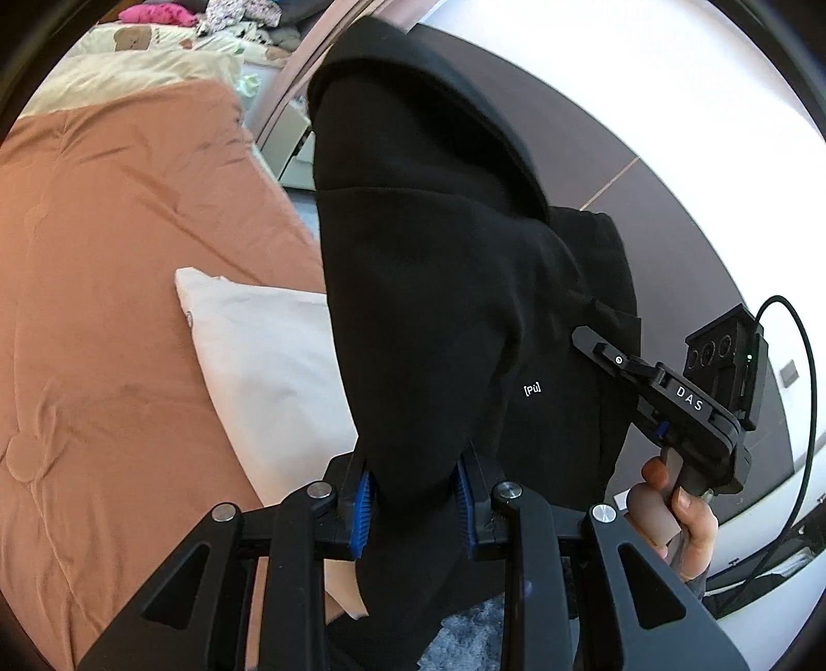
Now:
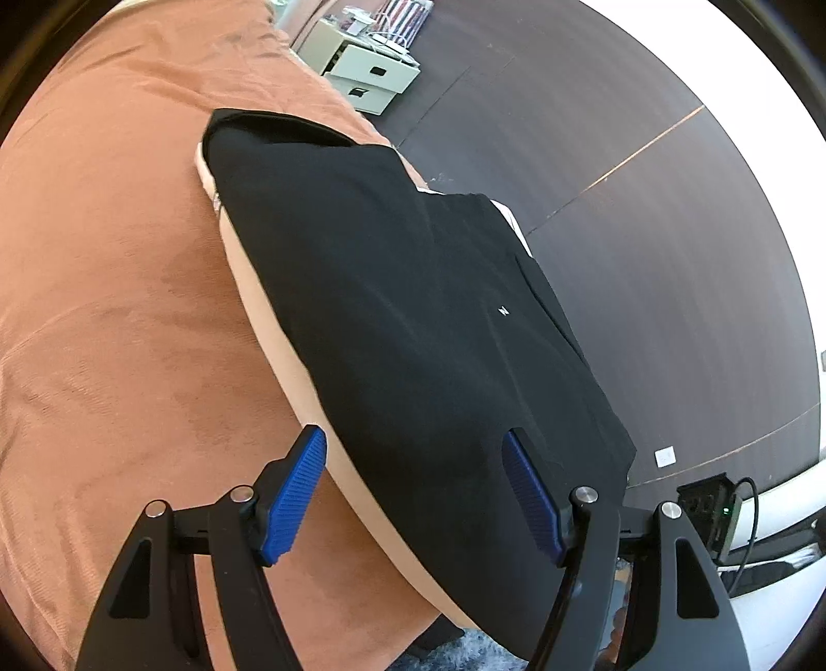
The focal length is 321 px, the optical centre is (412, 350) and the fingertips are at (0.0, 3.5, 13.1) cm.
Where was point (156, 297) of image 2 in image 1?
[159, 383]
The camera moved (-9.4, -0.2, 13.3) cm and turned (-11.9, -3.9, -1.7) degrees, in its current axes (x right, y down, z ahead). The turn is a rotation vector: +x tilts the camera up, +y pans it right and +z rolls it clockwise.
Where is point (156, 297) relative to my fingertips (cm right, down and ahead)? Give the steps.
Match in image 1: (159, 383)
Lens distortion: too large to triangulate
Depth: about 13.7 cm
Right of the camera: about -14.5 cm
Down from the camera: about -3.0 cm
From the fingertips = (right, down, depth) - fingertips = (-14.5, -3.0, 13.7) - (0.0, 3.5, 13.1) = (-14.5, -6.5, 0.6) cm
Would closing now pinch that exact spot? no
